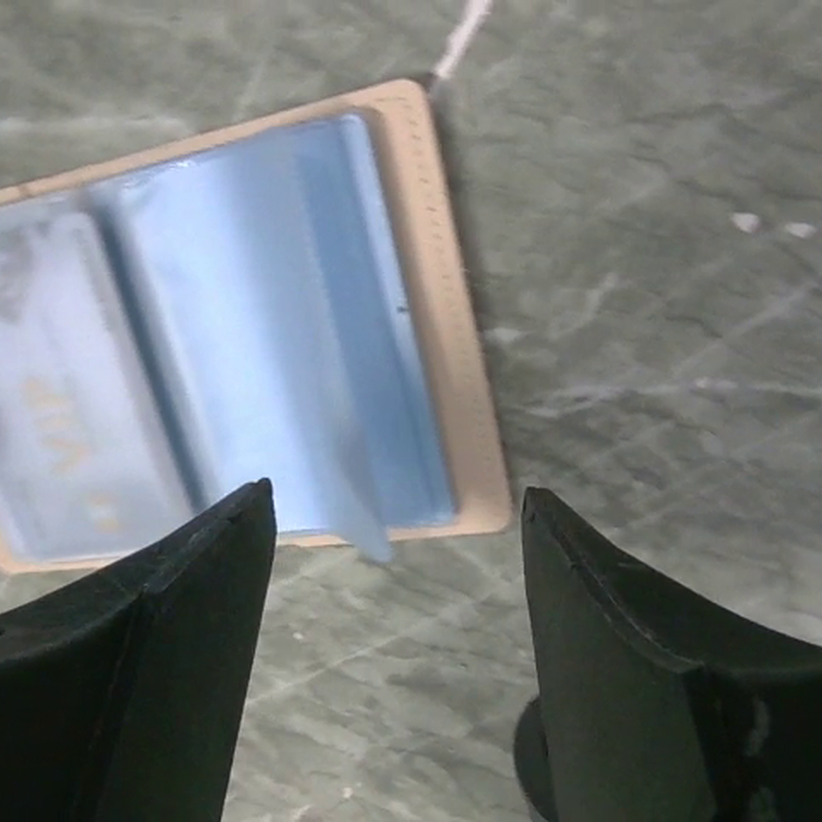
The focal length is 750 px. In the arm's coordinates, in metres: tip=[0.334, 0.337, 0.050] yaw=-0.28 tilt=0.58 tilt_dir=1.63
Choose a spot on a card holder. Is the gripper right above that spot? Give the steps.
Card holder: at (180, 321)
Spot straight below the gripper: (428, 443)
Error right in the picture ≈ -0.058 m
Error up in the picture ≈ 0.029 m
Picture right, in the arm's axes = (cos(yaw), sin(yaw)) = (cos(-0.28), sin(-0.28)) = (0.961, -0.276)
Picture up, in the arm's axes = (-sin(yaw), cos(yaw)) = (0.276, 0.961)
Move = error right * picture right + error up * picture up = -0.058 * (0.961, -0.276) + 0.029 * (0.276, 0.961) = (-0.048, 0.044) m
Target = tip + move = (0.334, 0.337) + (-0.048, 0.044) = (0.286, 0.381) m
Length of the move = sqrt((-0.048)^2 + 0.044^2) = 0.065 m
Lined up (within 0.02 m)? 0.065 >= 0.02, so no
